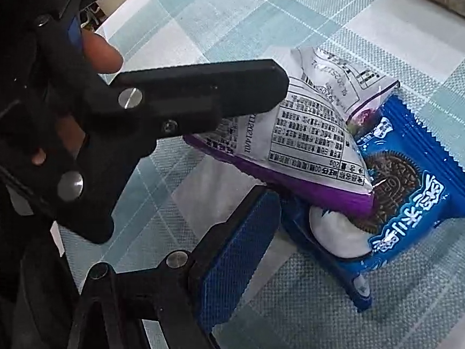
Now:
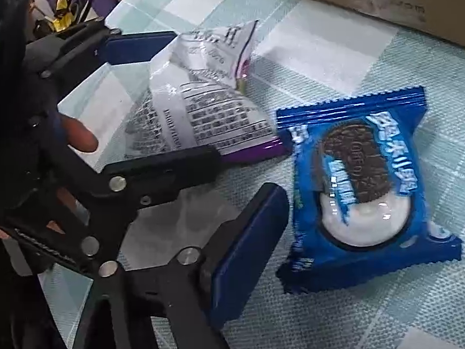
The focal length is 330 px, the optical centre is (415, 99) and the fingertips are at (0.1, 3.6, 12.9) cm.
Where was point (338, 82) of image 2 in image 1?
[430, 70]
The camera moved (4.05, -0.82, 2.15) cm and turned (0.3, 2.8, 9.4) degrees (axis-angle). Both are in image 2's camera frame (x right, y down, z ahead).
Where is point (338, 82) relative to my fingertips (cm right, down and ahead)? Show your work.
In image 1: (430, 70)
Lens distortion: small
With the camera's turn undone = (430, 70) rotated by (-0.3, -2.8, -9.4) degrees = (409, 71)
Shift in x = 409 − 338 = 71 px
Pixels from centre = 409 − 415 = -6 px
Depth = (focal length × move right − pixels from centre × move ahead) / shift = (330 × 4.05 − (-6) × 2.15) / 71 = (1336.5 − (-12.9)) / 71 = 1349.4 / 71 = 19.0 cm
Right of the camera = (x − centre x) × depth / focal length = (338 − 415) × 19.0 / 330 = -4.4 cm
Down from the camera = (y − centre y) × depth / focal length = (82 − 99) × 19.0 / 330 = -1.0 cm
Offset = (right, down, depth) − fingertips = (-4.4, -1.0, 19.0) − (0.1, 3.6, 12.9) = (-4.5, -4.6, 6.1) cm
Between the fingers? no
